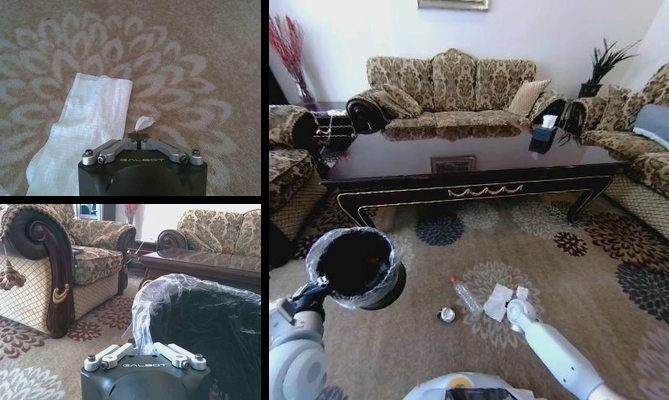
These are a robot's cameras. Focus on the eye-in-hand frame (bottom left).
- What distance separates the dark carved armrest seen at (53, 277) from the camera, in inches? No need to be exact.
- Looks like 32 inches.
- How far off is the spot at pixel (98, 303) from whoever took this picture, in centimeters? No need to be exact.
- The spot at pixel (98, 303) sits about 129 centimeters away.
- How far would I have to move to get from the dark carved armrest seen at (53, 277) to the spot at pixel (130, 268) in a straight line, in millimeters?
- I get 2188 millimeters.
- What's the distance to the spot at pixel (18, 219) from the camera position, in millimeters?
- It's 578 millimeters away.
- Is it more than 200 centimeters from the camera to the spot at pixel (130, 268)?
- Yep
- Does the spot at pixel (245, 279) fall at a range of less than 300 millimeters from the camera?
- Nope
